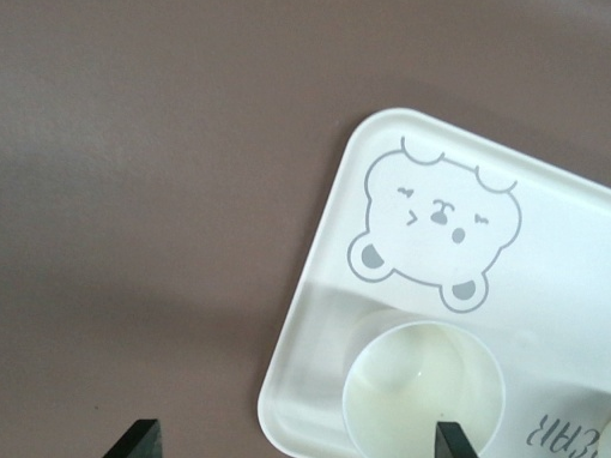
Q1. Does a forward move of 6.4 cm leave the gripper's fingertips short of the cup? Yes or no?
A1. Yes

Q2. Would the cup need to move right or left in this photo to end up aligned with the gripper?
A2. Left

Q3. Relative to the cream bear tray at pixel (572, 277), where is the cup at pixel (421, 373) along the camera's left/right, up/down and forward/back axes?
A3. 9.8 cm to the left, 6.0 cm down, 0.4 cm back

